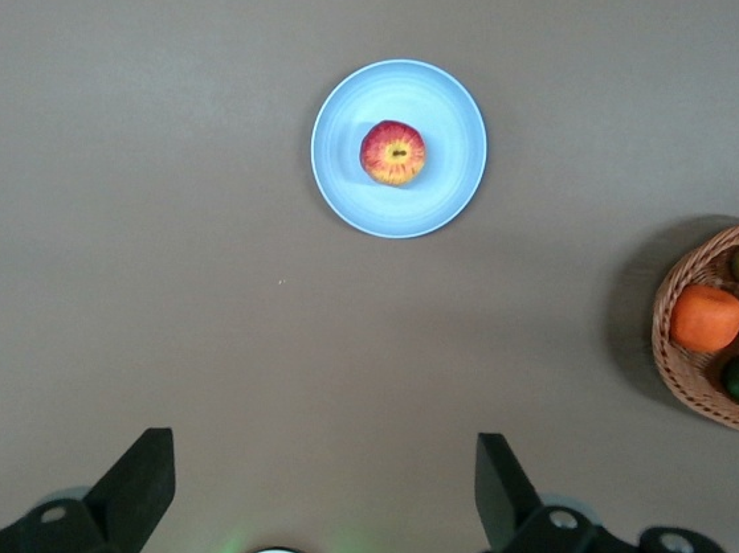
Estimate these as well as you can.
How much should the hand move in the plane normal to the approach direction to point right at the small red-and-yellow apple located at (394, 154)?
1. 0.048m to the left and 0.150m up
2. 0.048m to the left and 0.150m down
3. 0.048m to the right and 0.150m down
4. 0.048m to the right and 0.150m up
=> 4
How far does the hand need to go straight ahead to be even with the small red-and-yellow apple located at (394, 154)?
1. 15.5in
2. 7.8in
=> 1
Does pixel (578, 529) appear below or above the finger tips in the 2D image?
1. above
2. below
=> 2
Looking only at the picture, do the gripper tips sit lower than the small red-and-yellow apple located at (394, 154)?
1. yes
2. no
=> 1
